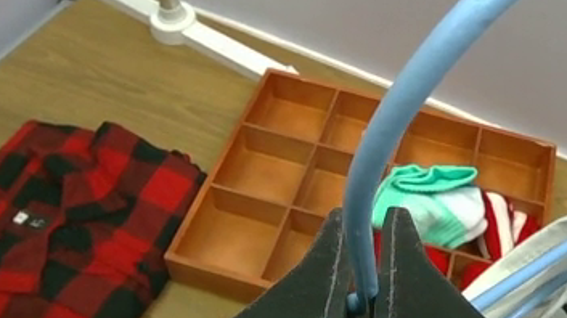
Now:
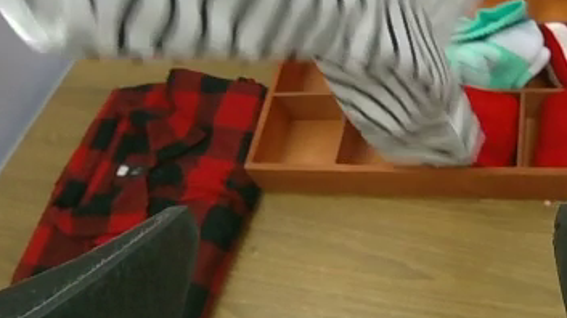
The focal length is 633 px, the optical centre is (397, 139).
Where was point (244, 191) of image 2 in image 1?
[154, 278]
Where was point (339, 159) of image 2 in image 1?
[265, 275]
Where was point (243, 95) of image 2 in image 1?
[178, 174]
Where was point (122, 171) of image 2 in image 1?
[20, 217]
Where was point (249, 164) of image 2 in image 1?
[170, 255]
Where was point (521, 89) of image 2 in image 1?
[452, 250]
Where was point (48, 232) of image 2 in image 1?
out of view
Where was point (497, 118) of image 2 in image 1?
hidden
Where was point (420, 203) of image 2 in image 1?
out of view
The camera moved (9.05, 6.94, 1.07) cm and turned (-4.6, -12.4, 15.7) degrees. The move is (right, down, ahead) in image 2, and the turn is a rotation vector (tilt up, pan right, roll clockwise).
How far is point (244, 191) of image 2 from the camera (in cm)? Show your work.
Same point in image 1: (154, 278)
Lens distortion: small
Without the rotation = (154, 278) rotated by (4.6, 12.4, -15.7) degrees = (338, 259)
Shift in x = 338 - 244 = 94 px
Pixels from centre = 338 - 397 = -59 px
Depth = (focal length × move right - pixels from centre × move ahead) / shift = (633 × 9.05 - (-59) × 1.07) / 94 = (5728.65 - (-63.13)) / 94 = 5791.78 / 94 = 61.6 cm
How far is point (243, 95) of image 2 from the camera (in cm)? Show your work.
Same point in image 1: (178, 174)
Lens distortion: small
Without the rotation = (178, 174) rotated by (4.6, 12.4, -15.7) degrees = (332, 160)
Shift in x = 332 - 243 = 89 px
Pixels from centre = 332 - 397 = -65 px
Depth = (focal length × move right - pixels from centre × move ahead) / shift = (633 × 9.05 - (-65) × 1.07) / 89 = (5728.65 - (-69.55)) / 89 = 5798.2 / 89 = 65.1 cm
